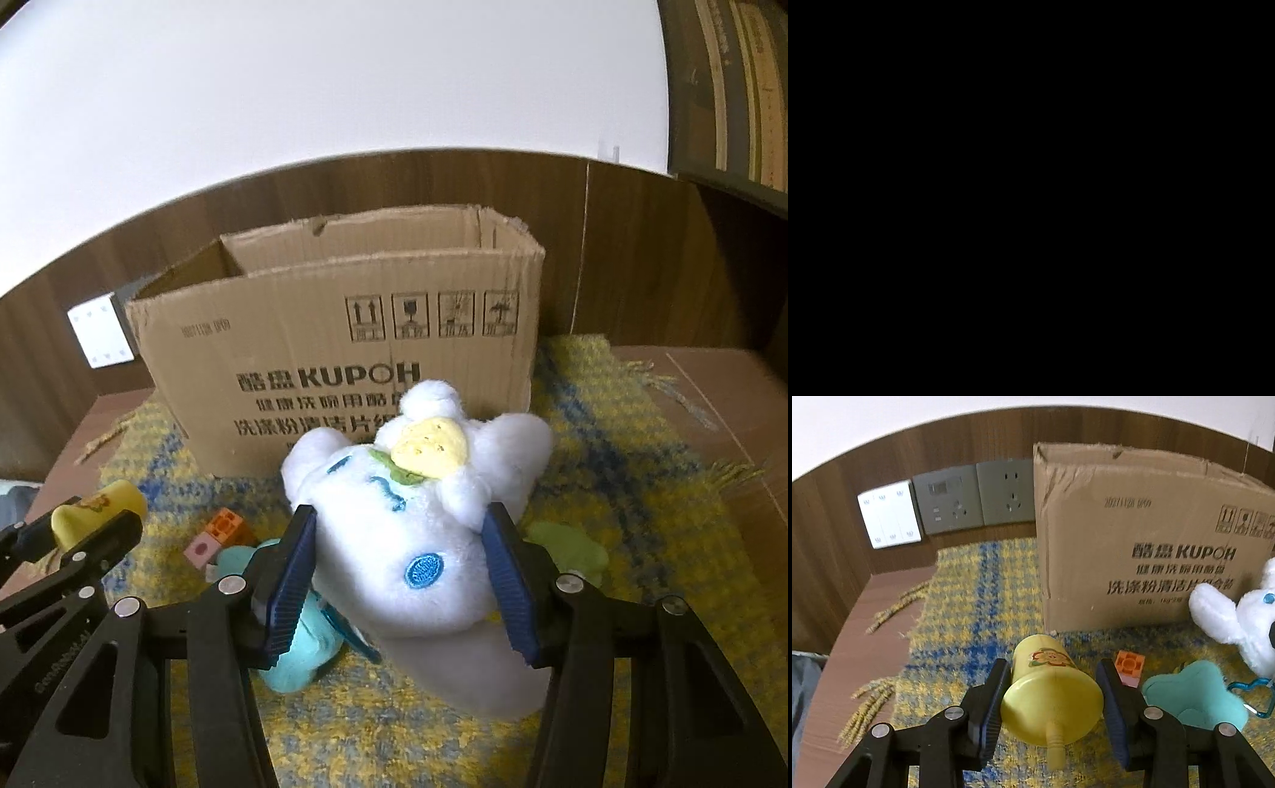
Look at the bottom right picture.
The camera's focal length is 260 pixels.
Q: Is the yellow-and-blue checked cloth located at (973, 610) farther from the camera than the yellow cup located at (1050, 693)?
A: Yes
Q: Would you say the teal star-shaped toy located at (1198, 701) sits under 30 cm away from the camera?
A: Yes
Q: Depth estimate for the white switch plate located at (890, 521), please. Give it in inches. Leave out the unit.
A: 12.0
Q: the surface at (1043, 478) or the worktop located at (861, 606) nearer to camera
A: surface at (1043, 478)
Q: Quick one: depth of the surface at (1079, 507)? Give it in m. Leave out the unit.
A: 0.156
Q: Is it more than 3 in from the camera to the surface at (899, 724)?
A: Yes
